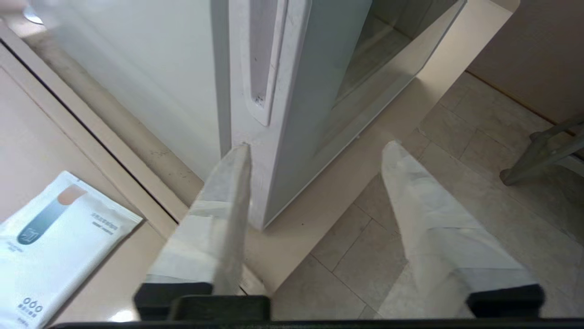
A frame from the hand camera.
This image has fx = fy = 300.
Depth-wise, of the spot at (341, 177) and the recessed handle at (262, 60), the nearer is the recessed handle at (262, 60).
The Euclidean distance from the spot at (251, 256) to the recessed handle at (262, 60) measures 21.2 cm.
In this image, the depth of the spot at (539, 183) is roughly 162.1 cm.
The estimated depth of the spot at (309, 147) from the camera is 22.8 cm.
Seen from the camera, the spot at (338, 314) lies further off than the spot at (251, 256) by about 83.7 cm.
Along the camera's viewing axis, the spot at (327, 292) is 116.8 cm out.
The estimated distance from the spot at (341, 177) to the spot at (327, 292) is 94.2 cm.
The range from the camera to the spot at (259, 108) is 15.6 cm.
